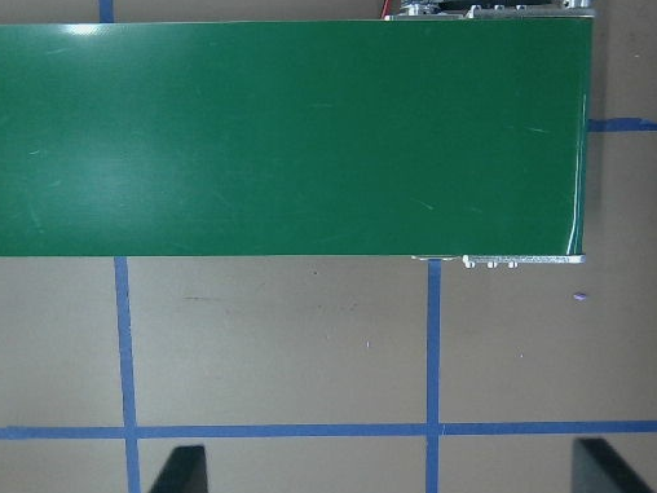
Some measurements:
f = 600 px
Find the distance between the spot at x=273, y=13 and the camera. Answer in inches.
17.1 in
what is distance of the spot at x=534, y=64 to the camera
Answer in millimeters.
370 mm
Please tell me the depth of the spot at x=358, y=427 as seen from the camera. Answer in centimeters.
48.9 cm
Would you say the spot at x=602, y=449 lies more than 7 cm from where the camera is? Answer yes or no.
Yes
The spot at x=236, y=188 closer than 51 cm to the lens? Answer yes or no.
Yes
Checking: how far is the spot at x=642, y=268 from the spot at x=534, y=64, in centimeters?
19.5 cm
